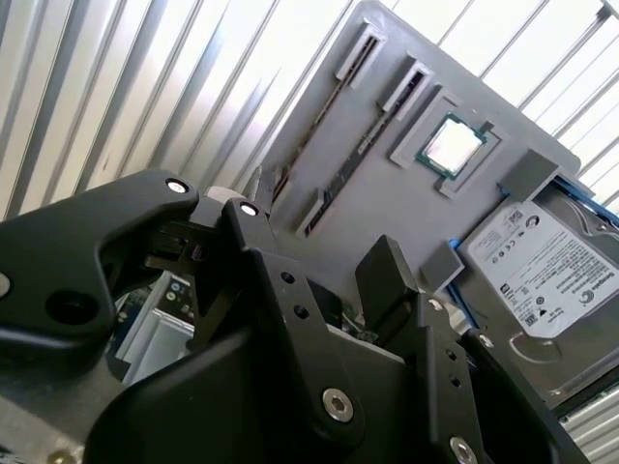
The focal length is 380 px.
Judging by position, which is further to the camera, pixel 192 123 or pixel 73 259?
pixel 192 123

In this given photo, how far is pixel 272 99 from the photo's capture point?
26.6 centimetres

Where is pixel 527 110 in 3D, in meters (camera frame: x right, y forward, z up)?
(0.157, 0.272, 0.086)

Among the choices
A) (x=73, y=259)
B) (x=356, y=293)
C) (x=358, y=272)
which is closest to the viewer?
(x=73, y=259)

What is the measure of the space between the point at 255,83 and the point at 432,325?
8.33 inches

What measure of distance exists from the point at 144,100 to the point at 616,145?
13.72 inches

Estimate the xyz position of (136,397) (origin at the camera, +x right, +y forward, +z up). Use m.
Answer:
(-0.025, 0.056, -0.024)

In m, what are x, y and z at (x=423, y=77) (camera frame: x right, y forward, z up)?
(0.069, 0.230, 0.093)

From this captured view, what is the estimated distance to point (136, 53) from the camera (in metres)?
0.252

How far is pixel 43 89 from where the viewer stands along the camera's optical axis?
0.263 m

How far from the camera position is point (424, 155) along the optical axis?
0.269m

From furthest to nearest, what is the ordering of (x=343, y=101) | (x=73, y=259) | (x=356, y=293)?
(x=356, y=293)
(x=343, y=101)
(x=73, y=259)

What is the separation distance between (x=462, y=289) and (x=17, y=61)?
0.351 metres

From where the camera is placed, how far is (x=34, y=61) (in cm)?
25.5

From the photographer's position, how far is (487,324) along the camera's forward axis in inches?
10.04

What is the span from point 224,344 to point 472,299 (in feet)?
0.802

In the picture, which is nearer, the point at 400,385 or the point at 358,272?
the point at 400,385

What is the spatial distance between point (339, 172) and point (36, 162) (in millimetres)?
232

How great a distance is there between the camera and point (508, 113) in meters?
0.266

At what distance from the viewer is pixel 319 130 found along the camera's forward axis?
0.888 feet

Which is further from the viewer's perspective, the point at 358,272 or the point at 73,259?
the point at 358,272

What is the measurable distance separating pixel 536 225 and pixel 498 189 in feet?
0.161

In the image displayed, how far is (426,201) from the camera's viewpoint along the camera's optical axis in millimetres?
299
